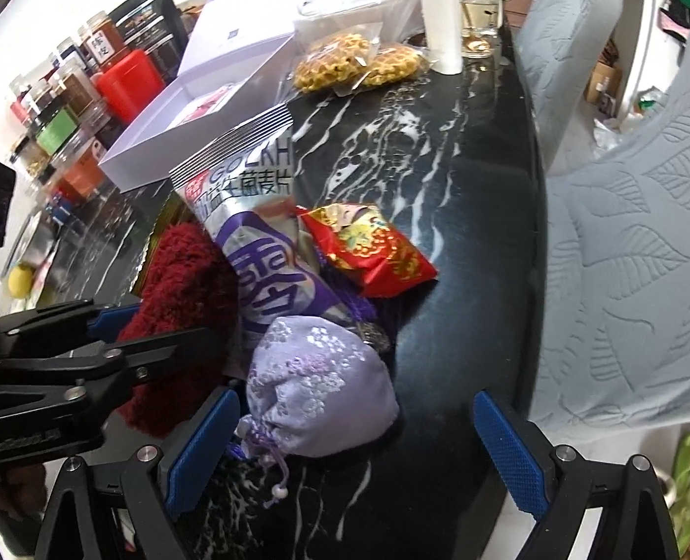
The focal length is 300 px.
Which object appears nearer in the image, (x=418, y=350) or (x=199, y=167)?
(x=199, y=167)

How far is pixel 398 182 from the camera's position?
200mm

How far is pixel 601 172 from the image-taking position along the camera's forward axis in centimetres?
31.4

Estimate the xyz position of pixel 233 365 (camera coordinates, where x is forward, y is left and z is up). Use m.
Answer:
(0.131, 0.052, -0.039)

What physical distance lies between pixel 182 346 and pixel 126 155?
0.956 ft

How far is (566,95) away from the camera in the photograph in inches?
14.53

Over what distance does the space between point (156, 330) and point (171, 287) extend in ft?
0.066

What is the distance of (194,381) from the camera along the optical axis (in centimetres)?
11.7

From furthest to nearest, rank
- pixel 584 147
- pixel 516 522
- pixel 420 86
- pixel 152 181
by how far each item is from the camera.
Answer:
1. pixel 584 147
2. pixel 152 181
3. pixel 420 86
4. pixel 516 522

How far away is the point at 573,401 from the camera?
25.5cm

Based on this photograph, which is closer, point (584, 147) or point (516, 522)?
point (516, 522)

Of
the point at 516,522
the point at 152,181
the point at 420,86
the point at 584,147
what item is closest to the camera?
the point at 516,522

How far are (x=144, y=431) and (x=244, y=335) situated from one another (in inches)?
2.82

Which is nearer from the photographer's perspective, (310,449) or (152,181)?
(310,449)

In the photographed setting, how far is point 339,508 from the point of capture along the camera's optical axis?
0.114 m

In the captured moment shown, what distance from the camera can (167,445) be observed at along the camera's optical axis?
68 mm

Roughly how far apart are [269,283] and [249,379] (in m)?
0.039

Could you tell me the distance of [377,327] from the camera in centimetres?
14.3

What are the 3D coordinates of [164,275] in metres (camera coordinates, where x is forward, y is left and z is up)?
(0.115, 0.078, 0.003)

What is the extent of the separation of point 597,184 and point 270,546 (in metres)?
0.549

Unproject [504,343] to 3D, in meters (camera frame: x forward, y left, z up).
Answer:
(0.136, -0.080, -0.031)

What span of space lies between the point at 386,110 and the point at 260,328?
0.230 m

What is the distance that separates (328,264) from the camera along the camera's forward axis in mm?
149
